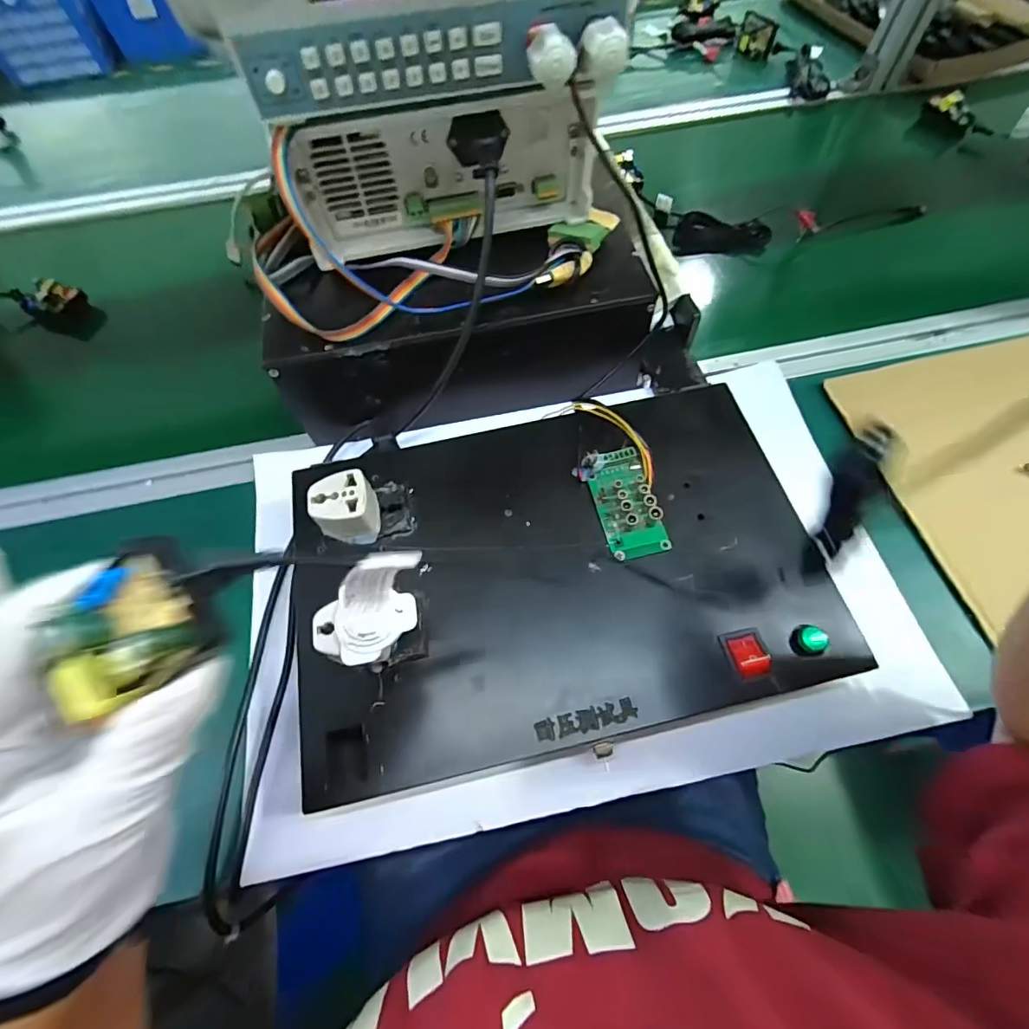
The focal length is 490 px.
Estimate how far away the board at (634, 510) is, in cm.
33.8
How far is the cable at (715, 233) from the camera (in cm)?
56.2
